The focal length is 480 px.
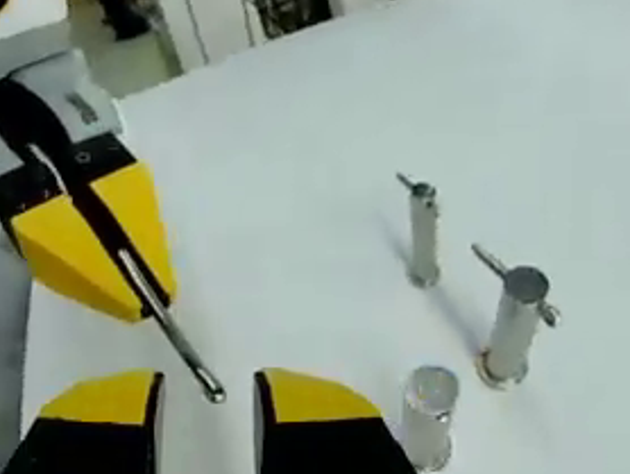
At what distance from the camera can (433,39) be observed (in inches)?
19.27

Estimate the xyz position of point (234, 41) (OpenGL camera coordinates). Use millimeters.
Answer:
(-328, 846, -1952)

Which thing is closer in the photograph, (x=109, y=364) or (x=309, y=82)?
(x=109, y=364)

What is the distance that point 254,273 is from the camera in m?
0.295

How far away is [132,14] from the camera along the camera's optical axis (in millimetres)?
3233

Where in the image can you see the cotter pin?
(173, 327)

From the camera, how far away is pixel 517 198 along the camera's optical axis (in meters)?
0.298

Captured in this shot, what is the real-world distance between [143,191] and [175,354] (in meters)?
0.140

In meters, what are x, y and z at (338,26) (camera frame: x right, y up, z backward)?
(0.039, 0.260, -0.567)

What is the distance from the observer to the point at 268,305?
276 millimetres

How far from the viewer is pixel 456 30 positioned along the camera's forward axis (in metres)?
0.497

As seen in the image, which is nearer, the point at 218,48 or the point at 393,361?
the point at 393,361

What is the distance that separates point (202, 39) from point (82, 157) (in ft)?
6.557

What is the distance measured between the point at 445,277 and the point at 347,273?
0.188 feet

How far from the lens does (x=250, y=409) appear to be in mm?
227

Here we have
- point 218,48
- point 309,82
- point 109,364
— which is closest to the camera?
point 109,364

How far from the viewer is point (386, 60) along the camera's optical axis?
476 millimetres
